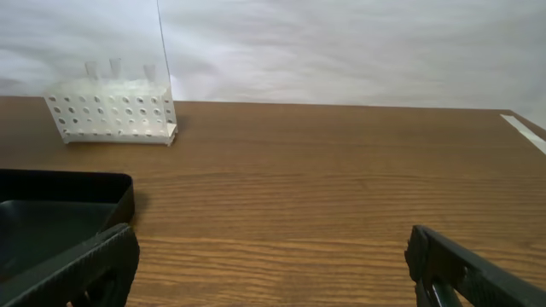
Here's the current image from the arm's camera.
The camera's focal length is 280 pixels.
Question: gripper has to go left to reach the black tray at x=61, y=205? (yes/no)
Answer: yes

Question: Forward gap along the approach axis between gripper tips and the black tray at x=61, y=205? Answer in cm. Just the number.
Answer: 16.2

